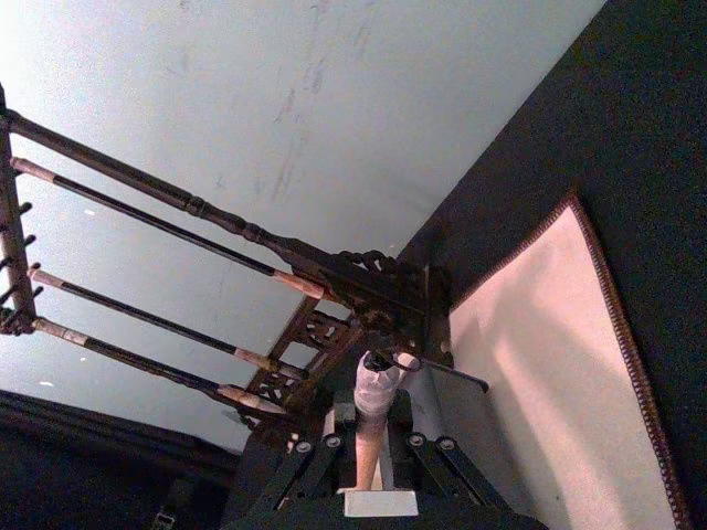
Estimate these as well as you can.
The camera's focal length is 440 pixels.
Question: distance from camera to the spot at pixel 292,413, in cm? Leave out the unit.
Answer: 48.8

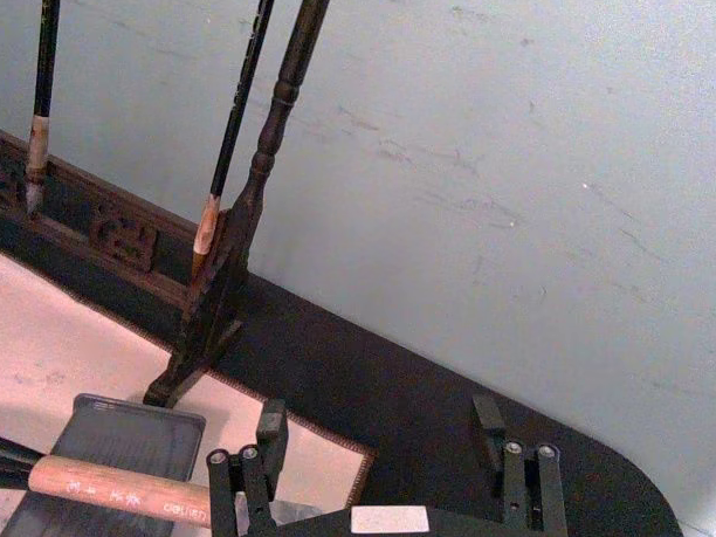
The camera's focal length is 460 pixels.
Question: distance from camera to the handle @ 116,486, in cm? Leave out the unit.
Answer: 17.1

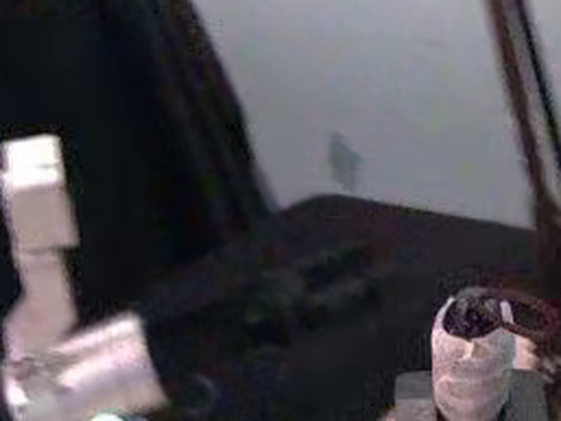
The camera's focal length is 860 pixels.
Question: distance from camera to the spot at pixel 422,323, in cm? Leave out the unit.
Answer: 70.3

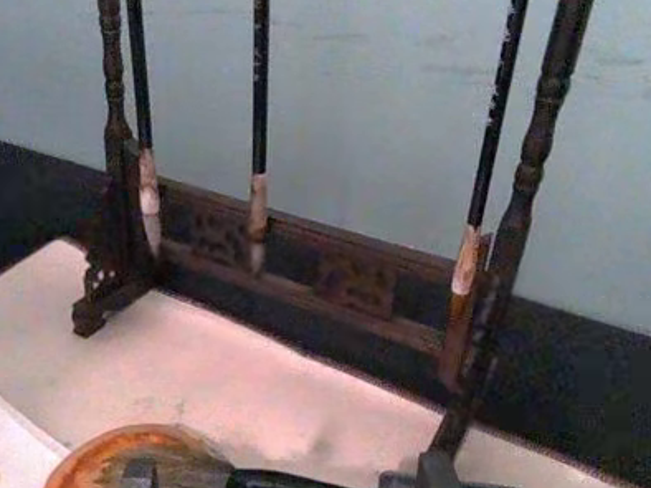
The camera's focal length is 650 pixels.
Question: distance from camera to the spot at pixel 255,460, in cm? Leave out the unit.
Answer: 36.1

